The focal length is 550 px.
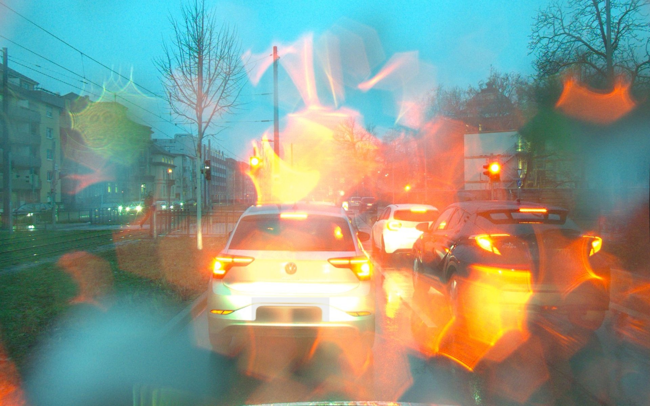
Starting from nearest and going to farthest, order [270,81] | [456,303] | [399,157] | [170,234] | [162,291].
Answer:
[456,303], [162,291], [399,157], [170,234], [270,81]

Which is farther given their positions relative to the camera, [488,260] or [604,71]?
[604,71]

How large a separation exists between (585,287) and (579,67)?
33.0 ft

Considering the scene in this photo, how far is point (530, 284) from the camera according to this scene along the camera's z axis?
607 cm

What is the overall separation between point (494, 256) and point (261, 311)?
2.78m

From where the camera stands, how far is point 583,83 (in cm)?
1432

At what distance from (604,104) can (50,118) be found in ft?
246

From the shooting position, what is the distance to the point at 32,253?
15608 millimetres

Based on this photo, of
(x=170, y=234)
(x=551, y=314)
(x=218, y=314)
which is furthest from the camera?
(x=170, y=234)

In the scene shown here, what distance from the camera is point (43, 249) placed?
1692 centimetres

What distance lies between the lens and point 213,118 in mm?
14372

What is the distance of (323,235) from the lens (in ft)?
17.1

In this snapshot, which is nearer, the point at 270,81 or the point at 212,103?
the point at 212,103

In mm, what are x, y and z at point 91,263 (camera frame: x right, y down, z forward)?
(-5297, 1341, 12117)

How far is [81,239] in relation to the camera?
21848mm

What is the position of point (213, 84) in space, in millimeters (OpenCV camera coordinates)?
(-3005, -2812, 14037)

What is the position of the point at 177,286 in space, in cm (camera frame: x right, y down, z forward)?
(-245, 132, 876)

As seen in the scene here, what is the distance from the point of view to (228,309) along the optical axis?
16.8ft

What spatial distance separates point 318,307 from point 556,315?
2728mm

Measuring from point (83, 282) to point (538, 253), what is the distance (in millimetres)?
7484

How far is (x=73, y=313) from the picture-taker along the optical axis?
683cm

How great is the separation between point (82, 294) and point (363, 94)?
45.1 metres

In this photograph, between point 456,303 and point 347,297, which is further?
point 456,303
